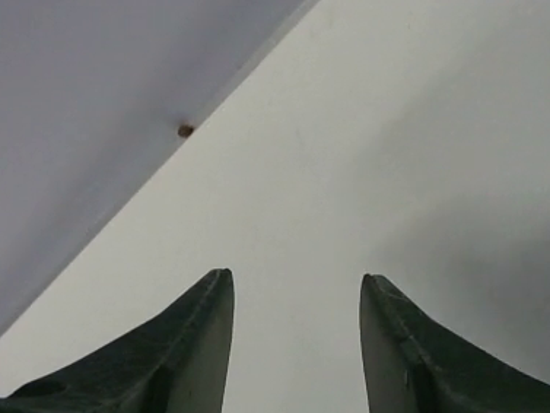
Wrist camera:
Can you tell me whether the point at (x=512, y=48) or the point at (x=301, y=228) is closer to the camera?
the point at (x=512, y=48)
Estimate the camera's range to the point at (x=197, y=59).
approx. 257 millimeters
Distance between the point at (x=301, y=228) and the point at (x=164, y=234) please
approx. 89 millimeters
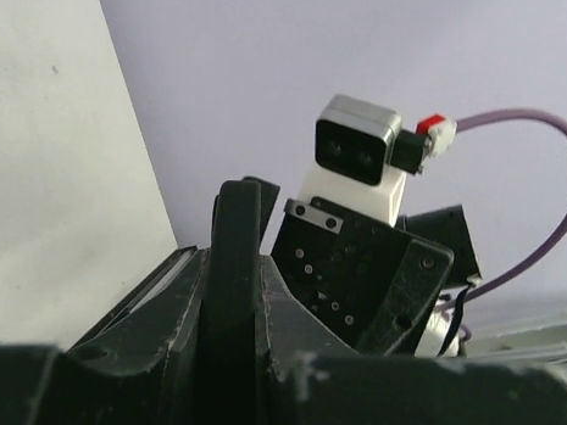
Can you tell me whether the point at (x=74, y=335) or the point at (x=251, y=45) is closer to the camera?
the point at (x=74, y=335)
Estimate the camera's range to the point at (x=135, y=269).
approx. 694 millimeters
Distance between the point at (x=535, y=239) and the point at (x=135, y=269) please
approx. 667 millimeters
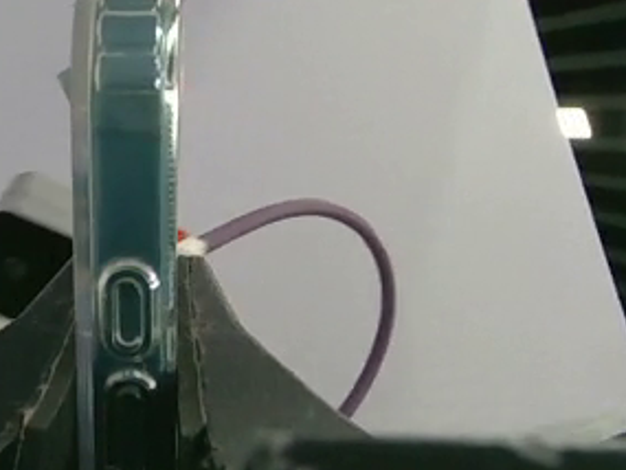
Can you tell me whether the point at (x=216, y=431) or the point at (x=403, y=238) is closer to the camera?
the point at (x=216, y=431)
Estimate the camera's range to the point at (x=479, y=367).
approx. 1009 millimeters
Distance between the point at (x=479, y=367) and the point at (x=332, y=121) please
approx. 324 millimeters
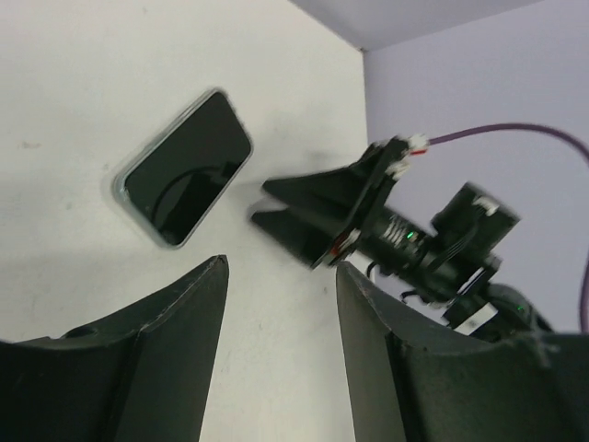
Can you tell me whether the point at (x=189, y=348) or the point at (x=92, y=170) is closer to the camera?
the point at (x=189, y=348)
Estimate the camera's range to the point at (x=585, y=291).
approx. 536 millimeters
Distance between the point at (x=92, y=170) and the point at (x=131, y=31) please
approx. 114 millimeters
